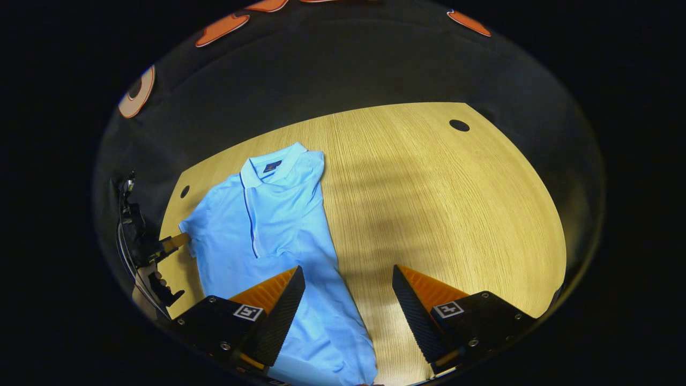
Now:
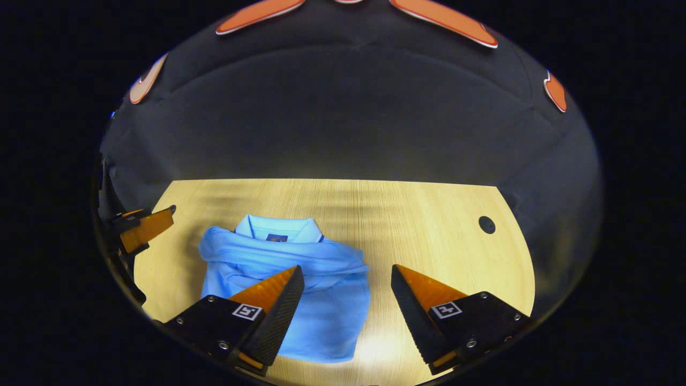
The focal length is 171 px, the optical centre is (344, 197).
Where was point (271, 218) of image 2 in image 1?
[267, 154]
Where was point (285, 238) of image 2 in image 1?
[279, 162]
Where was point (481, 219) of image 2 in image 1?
[452, 121]
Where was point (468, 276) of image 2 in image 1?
[455, 163]
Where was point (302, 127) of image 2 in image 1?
[275, 84]
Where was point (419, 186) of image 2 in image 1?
[389, 108]
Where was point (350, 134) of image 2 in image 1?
[312, 78]
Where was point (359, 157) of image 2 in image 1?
[327, 94]
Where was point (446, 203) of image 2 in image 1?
[416, 116]
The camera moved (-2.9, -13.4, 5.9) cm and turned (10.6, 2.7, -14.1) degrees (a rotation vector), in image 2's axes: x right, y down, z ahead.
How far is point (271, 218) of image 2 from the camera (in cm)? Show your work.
Match in image 1: (267, 154)
Lens distortion: too large to triangulate
Depth ≈ 32.9 cm
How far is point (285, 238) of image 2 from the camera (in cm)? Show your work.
Match in image 1: (279, 162)
Lens distortion: too large to triangulate
Depth ≈ 29.8 cm
